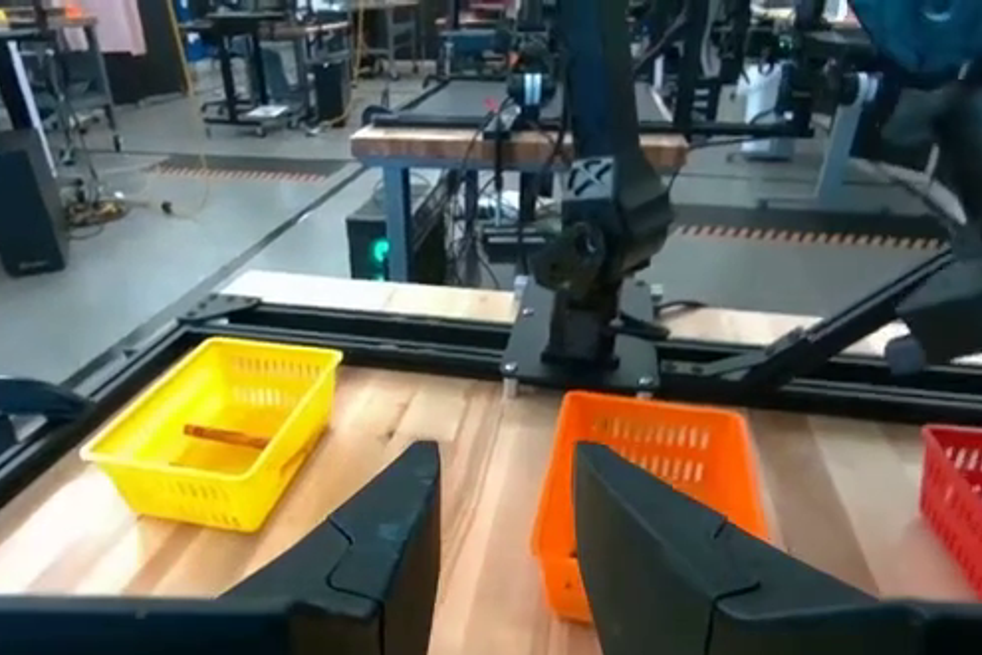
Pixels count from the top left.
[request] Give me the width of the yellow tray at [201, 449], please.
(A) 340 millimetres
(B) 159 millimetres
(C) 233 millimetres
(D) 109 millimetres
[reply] B
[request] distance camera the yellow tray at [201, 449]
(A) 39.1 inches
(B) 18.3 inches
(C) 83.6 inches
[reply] B
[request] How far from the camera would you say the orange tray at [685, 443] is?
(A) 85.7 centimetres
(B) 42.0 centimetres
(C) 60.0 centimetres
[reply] B
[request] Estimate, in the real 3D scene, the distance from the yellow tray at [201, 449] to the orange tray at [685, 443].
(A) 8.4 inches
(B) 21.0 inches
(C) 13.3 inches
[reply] C
